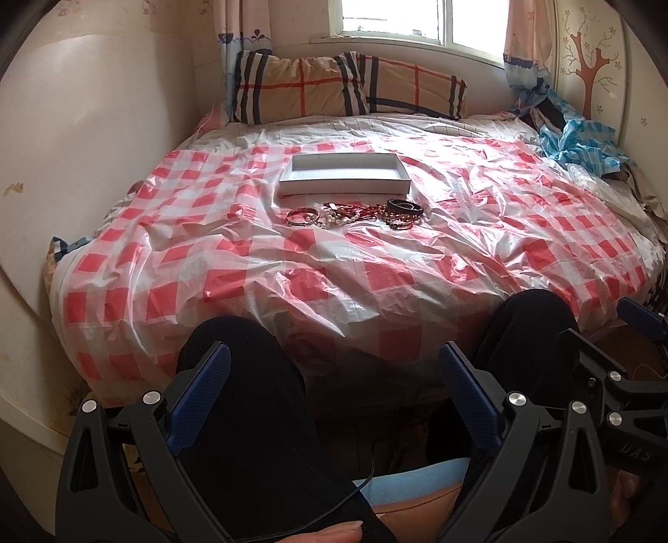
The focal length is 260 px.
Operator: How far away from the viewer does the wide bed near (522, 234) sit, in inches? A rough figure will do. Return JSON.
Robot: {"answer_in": 16}
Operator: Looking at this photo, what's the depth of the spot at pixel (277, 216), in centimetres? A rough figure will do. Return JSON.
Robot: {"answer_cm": 49}
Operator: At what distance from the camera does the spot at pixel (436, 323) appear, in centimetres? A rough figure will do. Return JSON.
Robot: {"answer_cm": 31}
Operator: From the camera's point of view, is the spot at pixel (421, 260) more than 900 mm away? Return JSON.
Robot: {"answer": false}
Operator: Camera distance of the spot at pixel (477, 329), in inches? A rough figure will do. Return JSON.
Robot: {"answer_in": 13}
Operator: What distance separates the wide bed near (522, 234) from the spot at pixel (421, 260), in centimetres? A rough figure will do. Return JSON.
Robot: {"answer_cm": 25}
